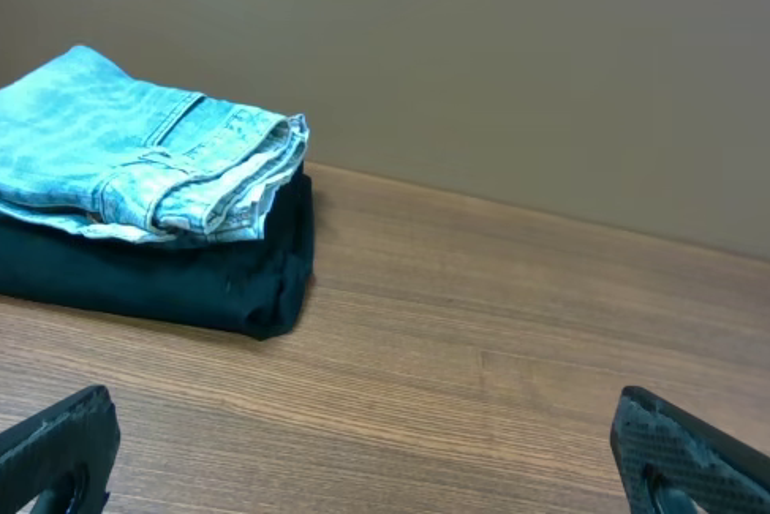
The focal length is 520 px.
**Question:** Quick check: fingertips to the black garment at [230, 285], along the approach axis, how far? Measure in cm.
**Answer:** 21.9 cm

**Question:** does the gripper need to shift left to line up with the black garment
Answer yes or no.
**Answer:** Yes

